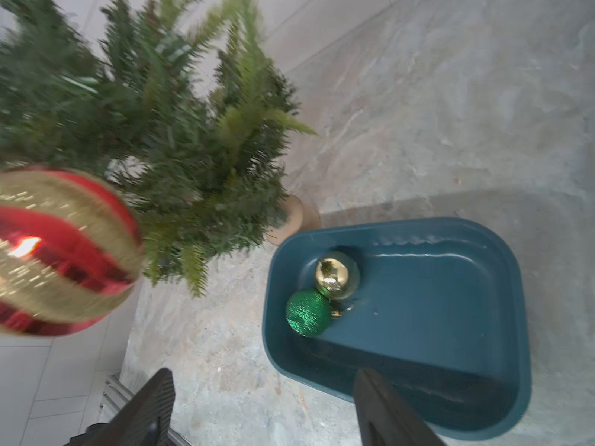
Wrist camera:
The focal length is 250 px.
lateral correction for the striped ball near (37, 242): Left
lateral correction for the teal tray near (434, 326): Right
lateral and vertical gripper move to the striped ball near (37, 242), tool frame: Left: 9.4 cm, up: 3.9 cm
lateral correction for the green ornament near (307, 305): Right
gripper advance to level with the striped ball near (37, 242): 2.7 cm
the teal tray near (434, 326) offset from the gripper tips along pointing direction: 13.4 cm
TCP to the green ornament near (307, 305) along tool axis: 17.7 cm
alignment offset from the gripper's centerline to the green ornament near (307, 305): Right: 5.1 cm, down: 12.4 cm
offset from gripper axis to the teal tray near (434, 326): Right: 17.7 cm, down: 11.1 cm
